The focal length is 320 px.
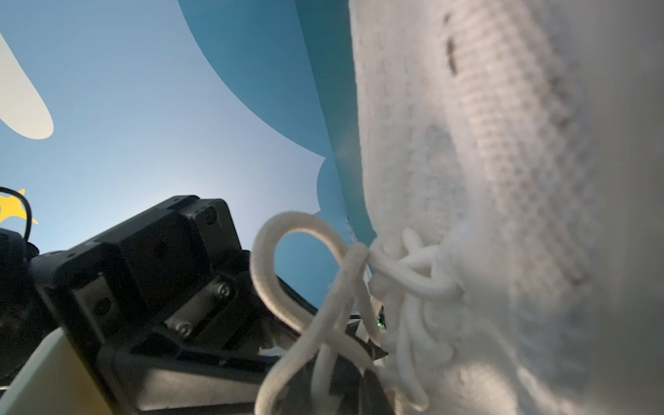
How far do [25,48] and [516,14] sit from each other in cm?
79.2

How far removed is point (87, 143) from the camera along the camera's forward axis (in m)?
0.628

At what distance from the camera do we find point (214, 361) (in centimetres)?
10.1

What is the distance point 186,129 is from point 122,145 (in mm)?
131

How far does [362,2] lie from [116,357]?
0.128m

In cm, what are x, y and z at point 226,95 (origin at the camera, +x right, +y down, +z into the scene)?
(-20.9, -20.9, 63.0)

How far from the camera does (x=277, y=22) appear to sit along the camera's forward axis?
57.9 cm

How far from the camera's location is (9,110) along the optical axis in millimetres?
587

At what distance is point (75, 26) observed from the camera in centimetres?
54.9

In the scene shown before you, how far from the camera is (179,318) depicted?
0.393 feet

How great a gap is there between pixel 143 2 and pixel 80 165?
1.072 feet

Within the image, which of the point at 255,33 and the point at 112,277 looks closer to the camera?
the point at 112,277

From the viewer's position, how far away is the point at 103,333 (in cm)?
11.3

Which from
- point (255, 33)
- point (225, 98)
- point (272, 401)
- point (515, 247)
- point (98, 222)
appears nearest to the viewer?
point (515, 247)

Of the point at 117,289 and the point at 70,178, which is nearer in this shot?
the point at 117,289

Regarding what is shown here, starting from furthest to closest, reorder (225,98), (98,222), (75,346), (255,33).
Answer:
(98,222)
(225,98)
(255,33)
(75,346)

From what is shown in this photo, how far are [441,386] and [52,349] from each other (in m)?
0.126

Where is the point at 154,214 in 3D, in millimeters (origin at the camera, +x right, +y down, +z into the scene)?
(-74, 3, 133)

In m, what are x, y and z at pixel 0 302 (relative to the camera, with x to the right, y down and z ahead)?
(-0.147, 0.039, 0.140)

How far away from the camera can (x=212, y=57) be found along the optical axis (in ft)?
1.964

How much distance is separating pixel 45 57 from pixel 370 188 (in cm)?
73.8

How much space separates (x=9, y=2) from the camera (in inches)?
20.55
